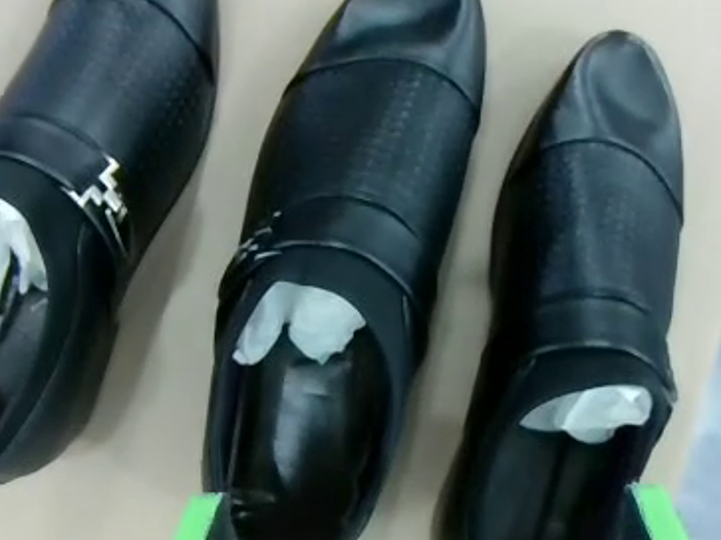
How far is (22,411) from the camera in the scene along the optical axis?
24.6cm

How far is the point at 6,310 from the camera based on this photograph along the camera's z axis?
29.1 centimetres

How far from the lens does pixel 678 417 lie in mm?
336

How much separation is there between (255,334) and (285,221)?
0.044m

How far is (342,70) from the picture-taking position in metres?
0.294

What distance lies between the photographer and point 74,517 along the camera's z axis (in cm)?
32.6

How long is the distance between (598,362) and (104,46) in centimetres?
22.6

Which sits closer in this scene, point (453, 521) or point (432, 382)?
point (453, 521)

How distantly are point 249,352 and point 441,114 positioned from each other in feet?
0.395

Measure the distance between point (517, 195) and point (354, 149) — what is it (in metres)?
0.083

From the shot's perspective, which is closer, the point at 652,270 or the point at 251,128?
the point at 652,270

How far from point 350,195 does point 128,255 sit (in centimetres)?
9.1

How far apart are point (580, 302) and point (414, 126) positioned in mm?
93

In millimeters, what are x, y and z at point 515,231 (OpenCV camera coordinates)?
(66, -17, 304)

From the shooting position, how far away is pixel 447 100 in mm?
289

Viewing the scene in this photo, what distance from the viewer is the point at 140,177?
0.275 m

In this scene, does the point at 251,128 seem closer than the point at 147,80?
No

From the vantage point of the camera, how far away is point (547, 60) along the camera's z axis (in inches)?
13.19

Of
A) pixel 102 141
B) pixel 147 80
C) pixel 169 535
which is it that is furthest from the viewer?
pixel 169 535

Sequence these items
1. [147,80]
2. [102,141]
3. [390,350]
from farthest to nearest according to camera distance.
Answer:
[147,80]
[102,141]
[390,350]

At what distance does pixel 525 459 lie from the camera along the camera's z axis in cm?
28.5

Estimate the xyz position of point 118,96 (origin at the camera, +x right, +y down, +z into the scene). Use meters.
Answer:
(-0.096, -0.068, 0.269)

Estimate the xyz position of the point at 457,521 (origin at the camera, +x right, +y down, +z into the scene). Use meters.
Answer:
(0.037, 0.097, 0.265)
